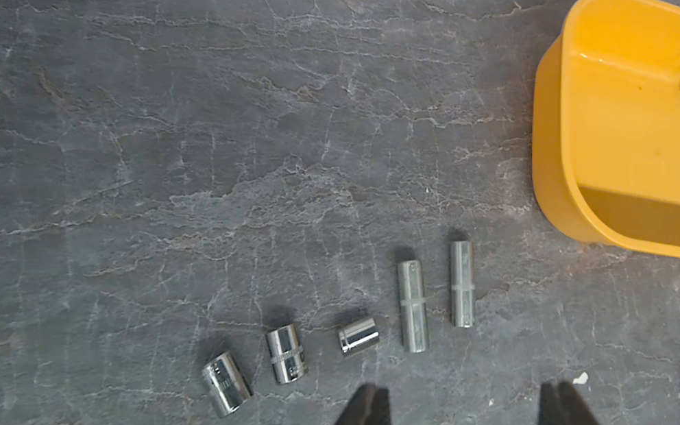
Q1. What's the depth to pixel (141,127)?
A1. 291 millimetres

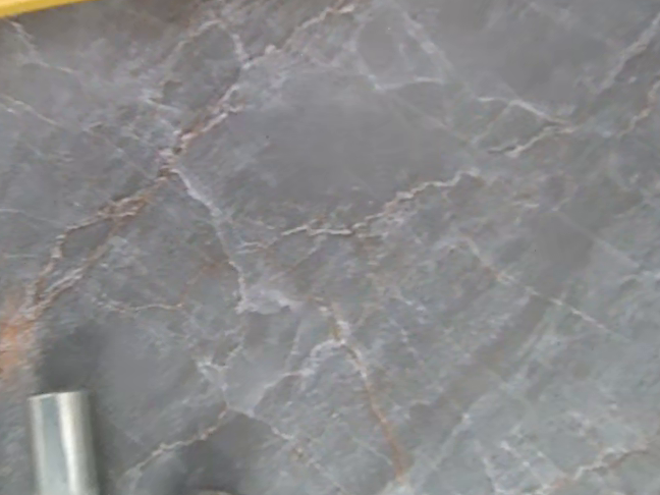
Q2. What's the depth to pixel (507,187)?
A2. 195 millimetres

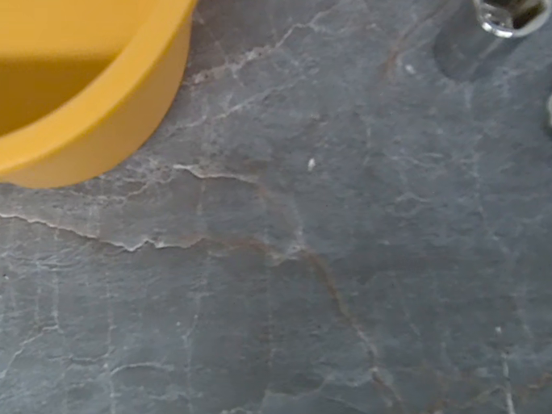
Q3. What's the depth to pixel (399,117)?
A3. 163 millimetres

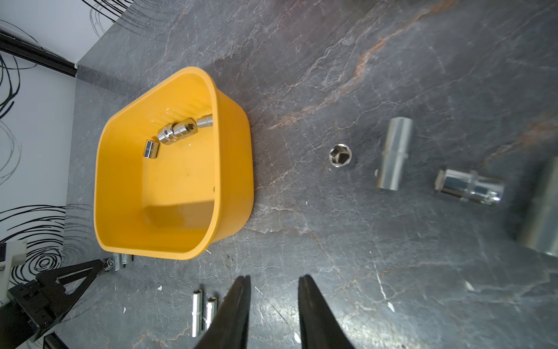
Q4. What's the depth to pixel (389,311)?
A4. 142 millimetres

